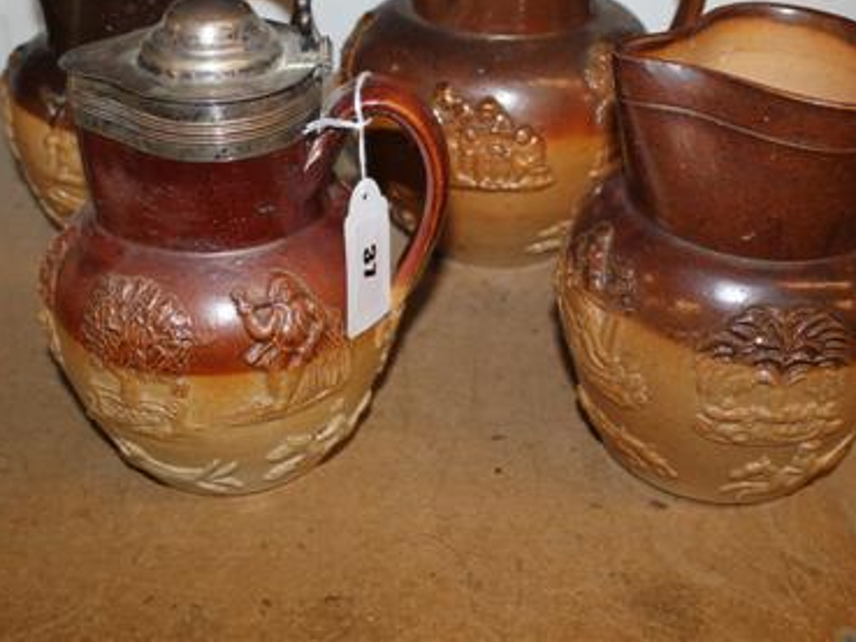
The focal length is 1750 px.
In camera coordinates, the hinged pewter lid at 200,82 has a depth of 23.4 in.
